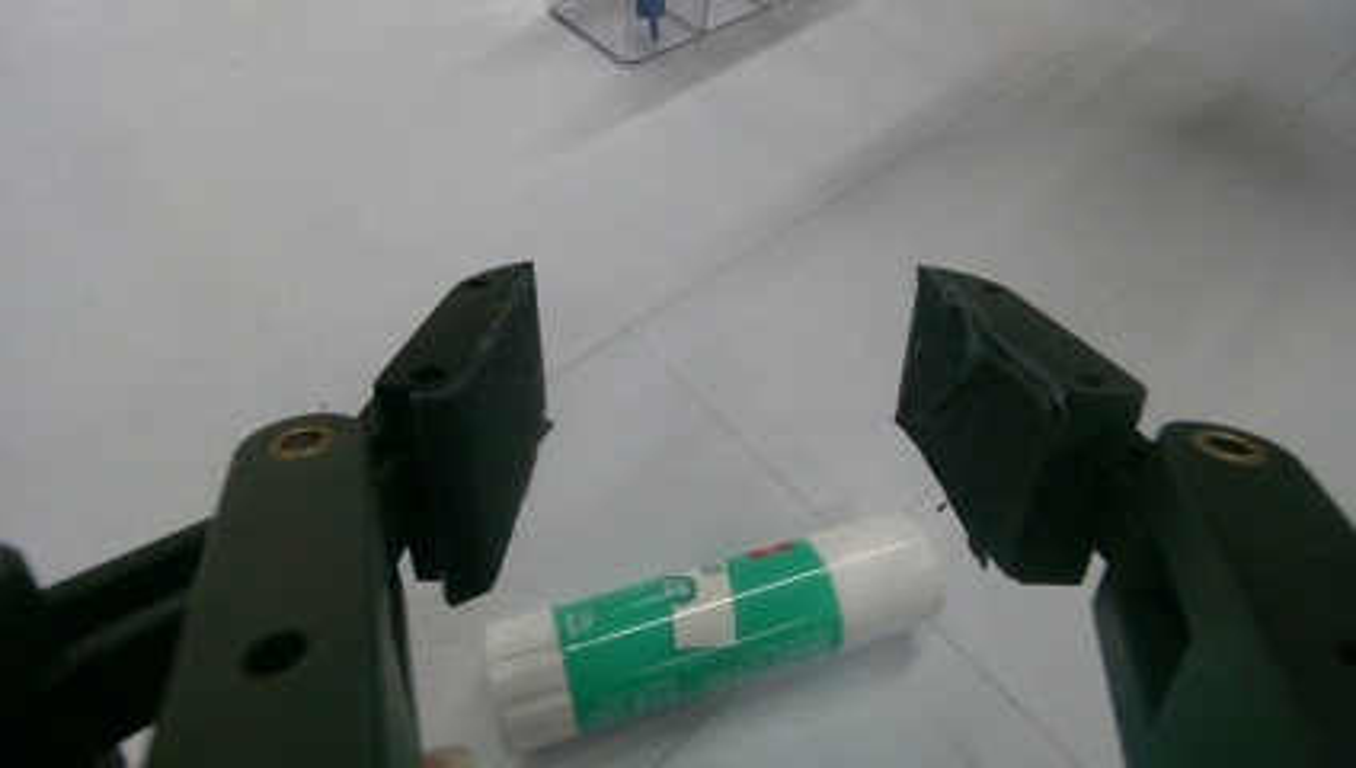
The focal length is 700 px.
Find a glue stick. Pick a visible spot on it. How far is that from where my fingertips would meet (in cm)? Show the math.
Where the fingertips would meet: at (708, 354), depth ≈ 10.8 cm
Glue stick: at (606, 657), depth ≈ 13.4 cm
Ahead = object depth − fingertip depth = 13.4 − 10.8 = 2.6 cm
Right of the fingertips ≈ -1.9 cm
Down from the fingertips ≈ 5.7 cm
Distance = √(ahead² + right² + down²) = √(2.6² + (-1.9)² + 5.7²) = 6.5 cm
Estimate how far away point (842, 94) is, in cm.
28.8
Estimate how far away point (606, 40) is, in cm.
29.6
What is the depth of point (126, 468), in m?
0.172
